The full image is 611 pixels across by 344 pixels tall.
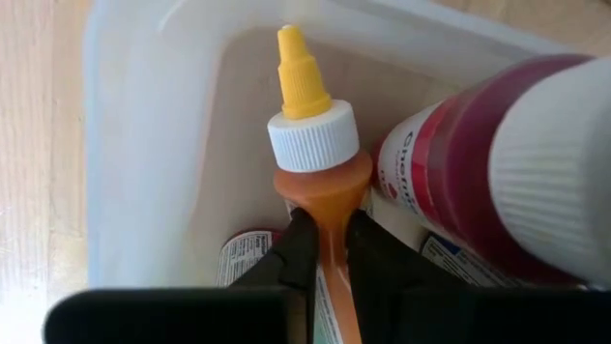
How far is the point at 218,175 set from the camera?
11.9cm

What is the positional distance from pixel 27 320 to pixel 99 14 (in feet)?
0.48

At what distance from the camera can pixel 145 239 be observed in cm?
13.0

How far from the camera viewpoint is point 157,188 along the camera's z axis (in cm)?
12.0

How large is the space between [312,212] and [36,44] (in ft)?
0.33

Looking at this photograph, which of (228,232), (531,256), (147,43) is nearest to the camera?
(531,256)

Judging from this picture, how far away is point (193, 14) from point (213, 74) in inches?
0.72

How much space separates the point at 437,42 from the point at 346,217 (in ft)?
0.21

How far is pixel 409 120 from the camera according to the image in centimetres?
10.0

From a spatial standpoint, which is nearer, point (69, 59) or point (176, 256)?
point (69, 59)

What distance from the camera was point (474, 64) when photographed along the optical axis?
0.10m

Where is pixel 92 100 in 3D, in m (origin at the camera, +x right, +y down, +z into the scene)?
(-0.072, -0.024, 0.104)

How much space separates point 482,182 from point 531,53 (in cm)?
7.3

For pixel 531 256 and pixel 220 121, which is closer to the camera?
pixel 531 256

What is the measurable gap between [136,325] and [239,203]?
0.09m

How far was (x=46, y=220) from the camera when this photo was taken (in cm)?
12.3

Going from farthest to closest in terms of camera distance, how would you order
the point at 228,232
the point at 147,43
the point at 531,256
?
the point at 228,232 > the point at 147,43 > the point at 531,256

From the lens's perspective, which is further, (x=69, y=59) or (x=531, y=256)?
(x=69, y=59)

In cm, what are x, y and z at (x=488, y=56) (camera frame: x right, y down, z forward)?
(6.1, -3.9, 10.4)

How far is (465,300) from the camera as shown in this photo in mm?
40

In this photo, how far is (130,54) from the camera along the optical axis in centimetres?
9.9

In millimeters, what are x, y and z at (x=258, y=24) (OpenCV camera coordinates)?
(-15, -46, 97)

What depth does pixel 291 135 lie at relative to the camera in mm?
91
